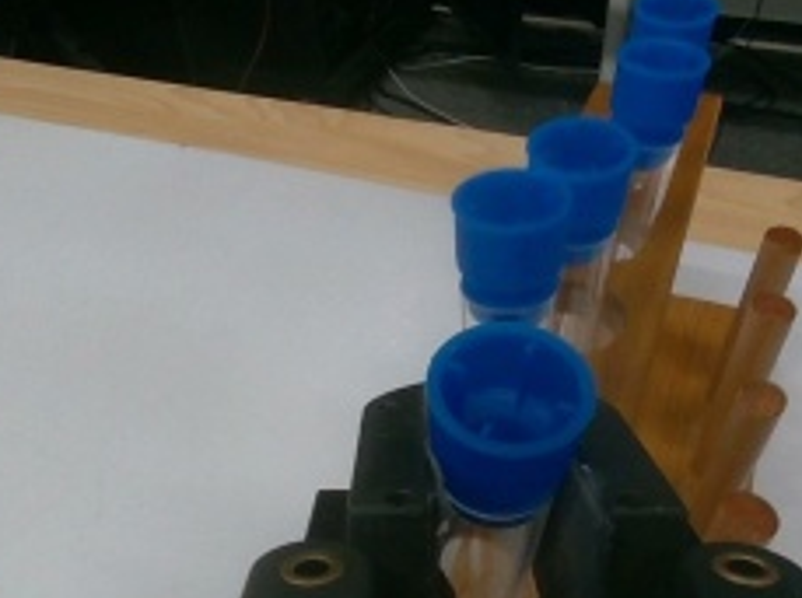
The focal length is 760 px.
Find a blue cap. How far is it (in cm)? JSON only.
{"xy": [509, 386], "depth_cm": 8.2}
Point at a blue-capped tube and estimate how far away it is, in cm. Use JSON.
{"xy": [583, 148], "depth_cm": 9.8}
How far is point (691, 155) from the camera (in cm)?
18.3
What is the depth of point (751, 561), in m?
0.07
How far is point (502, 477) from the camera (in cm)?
7.6
